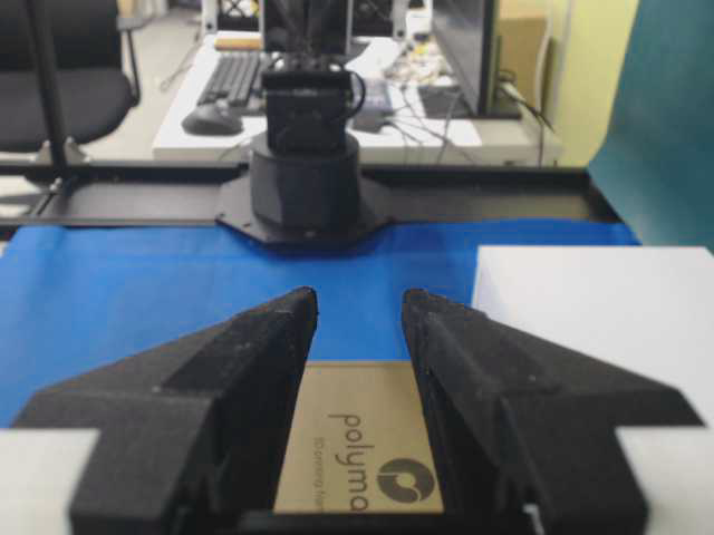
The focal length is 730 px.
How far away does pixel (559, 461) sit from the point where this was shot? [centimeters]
8 centimeters
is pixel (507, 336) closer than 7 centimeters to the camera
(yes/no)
no
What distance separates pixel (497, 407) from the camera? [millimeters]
86 millimeters
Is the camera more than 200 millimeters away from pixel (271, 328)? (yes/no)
no
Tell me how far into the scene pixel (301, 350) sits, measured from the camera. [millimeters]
148 millimeters
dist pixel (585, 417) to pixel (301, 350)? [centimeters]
8 centimeters
